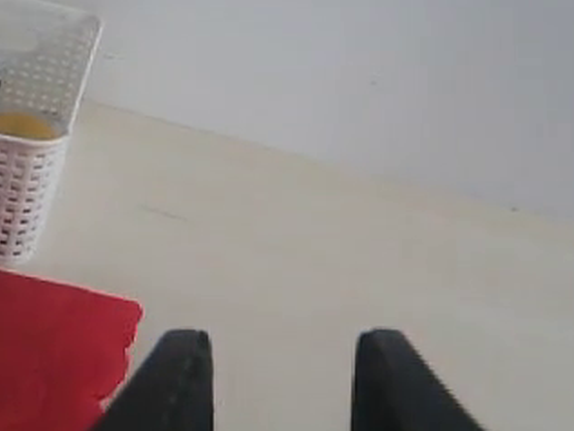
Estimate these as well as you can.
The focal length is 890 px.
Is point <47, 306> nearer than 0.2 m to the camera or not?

no

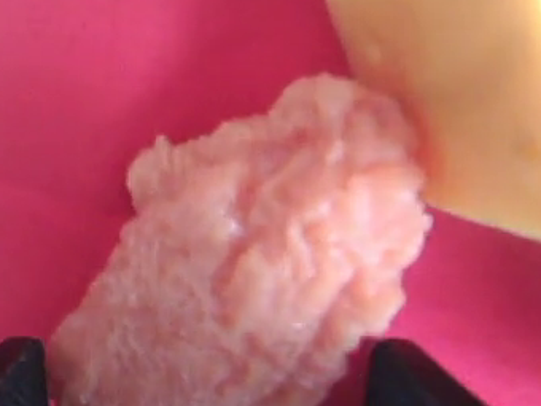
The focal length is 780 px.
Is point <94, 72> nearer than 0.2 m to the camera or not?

yes

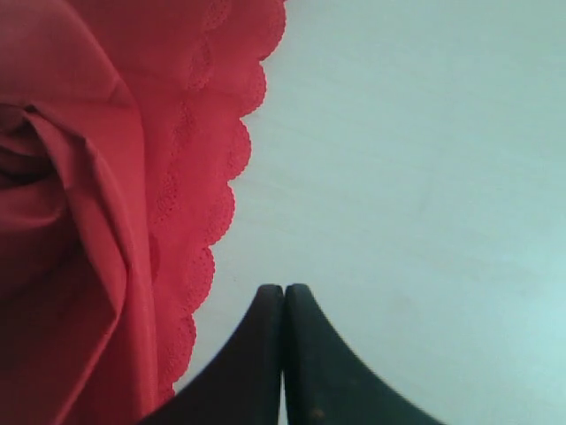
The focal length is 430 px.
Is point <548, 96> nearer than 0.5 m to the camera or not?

yes

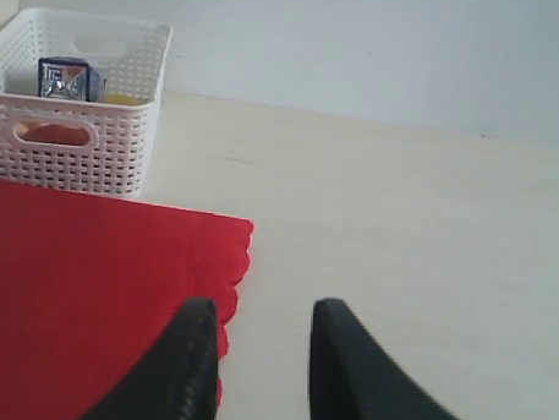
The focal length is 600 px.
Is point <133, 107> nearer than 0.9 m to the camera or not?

yes

